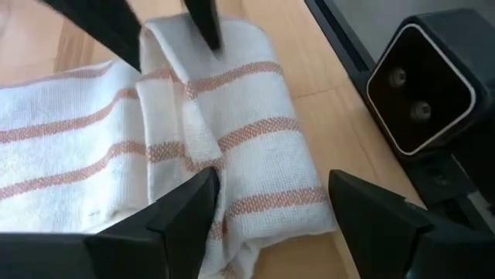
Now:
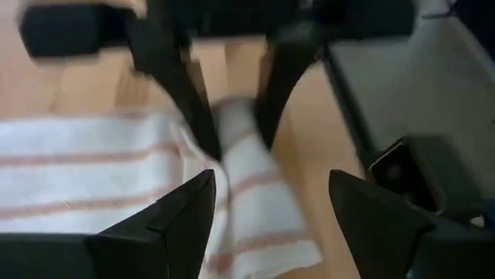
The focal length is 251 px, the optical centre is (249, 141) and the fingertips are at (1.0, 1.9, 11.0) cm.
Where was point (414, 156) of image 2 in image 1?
[429, 38]
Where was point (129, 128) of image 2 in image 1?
[82, 87]
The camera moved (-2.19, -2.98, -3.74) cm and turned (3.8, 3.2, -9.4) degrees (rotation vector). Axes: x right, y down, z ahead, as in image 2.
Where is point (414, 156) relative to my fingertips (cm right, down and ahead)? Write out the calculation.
Same point in image 1: (429, 38)
Lens distortion: small
With the camera's turn undone = (429, 38) rotated by (-3.8, -3.2, 9.4) degrees = (417, 88)
Shift in y = 88 − 156 = -68 px
Pixels from centre = 88 − 141 = -53 px
Depth = (focal length × move down − pixels from centre × move ahead) ÷ shift = (251 × (-2.98) − (-53) × (-3.74)) ÷ (-68) = (-747.98 − 198.22) ÷ (-68) = -946.2 ÷ (-68) = 13.9 cm
Right of the camera ≈ 9.3 cm
Down from the camera ≈ 0.8 cm
Offset = (right, down, depth) − fingertips = (9.3, 0.8, 13.9) − (1.0, 1.9, 11.0) = (8.3, -1.1, 2.9) cm
Between the fingers? no
